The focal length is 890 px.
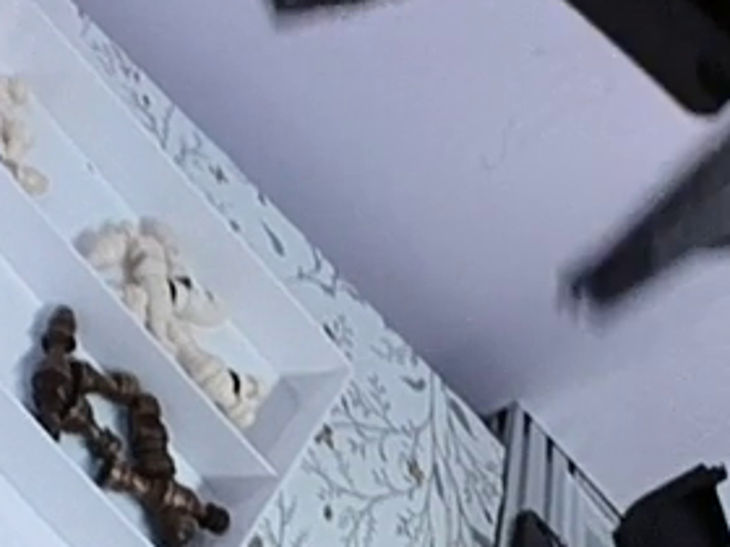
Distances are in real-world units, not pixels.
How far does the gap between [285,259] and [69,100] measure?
17.1 centimetres

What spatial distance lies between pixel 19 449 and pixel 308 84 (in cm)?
36.3

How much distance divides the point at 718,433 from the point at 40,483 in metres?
0.542

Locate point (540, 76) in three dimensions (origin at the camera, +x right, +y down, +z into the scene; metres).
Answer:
(0.113, -0.128, 0.560)

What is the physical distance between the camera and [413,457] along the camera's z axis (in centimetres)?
51.9

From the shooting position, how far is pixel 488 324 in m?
0.647

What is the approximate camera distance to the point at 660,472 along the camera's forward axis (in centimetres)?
68.7

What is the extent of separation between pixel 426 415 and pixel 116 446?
0.262 meters

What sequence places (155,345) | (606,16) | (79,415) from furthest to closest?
(155,345), (79,415), (606,16)

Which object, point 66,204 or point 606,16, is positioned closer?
point 606,16

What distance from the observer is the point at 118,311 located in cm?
35.5

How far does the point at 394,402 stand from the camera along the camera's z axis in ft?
1.780

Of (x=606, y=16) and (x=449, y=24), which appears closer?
(x=606, y=16)

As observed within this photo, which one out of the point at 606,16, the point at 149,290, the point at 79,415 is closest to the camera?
the point at 606,16

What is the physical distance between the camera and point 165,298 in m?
0.404

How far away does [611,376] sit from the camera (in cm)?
65.4

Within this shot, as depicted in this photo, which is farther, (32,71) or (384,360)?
(384,360)

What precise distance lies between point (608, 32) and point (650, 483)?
607 mm

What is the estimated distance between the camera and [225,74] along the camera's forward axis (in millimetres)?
596

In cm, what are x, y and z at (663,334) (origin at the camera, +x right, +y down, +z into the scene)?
(22.0, 4.3, 63.1)

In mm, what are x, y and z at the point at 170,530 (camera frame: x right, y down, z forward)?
(-75, 99, 328)

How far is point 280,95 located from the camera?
0.595m

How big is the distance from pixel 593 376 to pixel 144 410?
1.319ft
